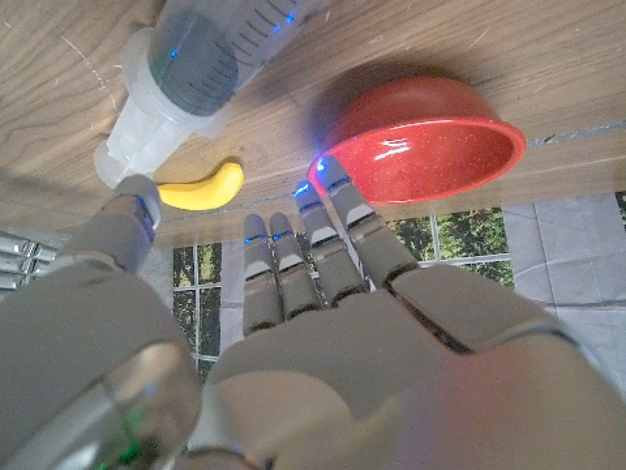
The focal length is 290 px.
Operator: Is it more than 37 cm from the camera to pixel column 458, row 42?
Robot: No.
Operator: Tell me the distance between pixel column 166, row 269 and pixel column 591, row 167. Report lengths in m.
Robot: It's about 1.016 m.
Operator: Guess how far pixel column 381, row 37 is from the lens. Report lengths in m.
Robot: Maybe 0.184 m.
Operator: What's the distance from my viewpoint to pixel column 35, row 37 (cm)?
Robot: That's 17.0 cm.
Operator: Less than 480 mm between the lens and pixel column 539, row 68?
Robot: Yes.
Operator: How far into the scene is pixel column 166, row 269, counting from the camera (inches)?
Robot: Around 36.9 in.
